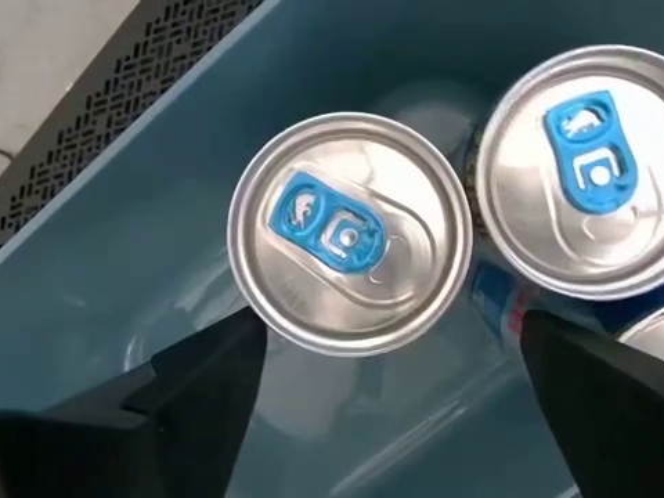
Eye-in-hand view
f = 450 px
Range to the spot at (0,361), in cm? ~15.6 centimetres
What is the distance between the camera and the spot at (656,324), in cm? ~9.4 centimetres
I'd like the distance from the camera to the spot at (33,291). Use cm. ~14.2 centimetres
